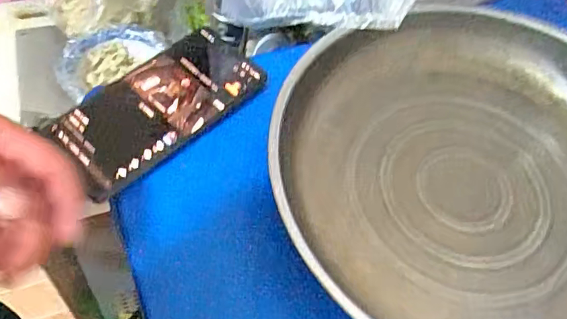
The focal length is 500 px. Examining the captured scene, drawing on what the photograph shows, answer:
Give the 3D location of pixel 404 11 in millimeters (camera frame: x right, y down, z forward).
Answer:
(88, -110, 391)

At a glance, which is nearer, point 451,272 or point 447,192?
point 451,272

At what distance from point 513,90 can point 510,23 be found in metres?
0.051

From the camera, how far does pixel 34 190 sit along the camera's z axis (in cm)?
25.7

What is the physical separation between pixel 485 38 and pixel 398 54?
0.071 metres

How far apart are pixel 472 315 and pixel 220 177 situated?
179 mm

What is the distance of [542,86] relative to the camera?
1.333ft

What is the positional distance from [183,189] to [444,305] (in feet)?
0.592

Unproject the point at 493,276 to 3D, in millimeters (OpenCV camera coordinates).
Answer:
(134, 76, 340)

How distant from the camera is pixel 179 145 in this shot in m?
0.348

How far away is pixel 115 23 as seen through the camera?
71.8 centimetres

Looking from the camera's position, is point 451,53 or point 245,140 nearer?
point 245,140

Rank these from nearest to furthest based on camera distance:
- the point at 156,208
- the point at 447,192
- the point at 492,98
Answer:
the point at 156,208
the point at 447,192
the point at 492,98

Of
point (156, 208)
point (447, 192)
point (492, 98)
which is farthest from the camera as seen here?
point (492, 98)

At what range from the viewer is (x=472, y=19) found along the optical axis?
1.344ft

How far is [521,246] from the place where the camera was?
13.91 inches

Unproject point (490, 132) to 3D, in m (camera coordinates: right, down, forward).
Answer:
(0.154, -0.020, 0.402)

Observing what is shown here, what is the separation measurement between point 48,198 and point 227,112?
0.491 ft

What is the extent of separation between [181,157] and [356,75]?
144mm

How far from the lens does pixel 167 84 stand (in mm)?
370

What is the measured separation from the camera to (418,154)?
0.382 metres

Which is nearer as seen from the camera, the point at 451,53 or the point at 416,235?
the point at 416,235

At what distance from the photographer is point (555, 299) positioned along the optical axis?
33.5cm
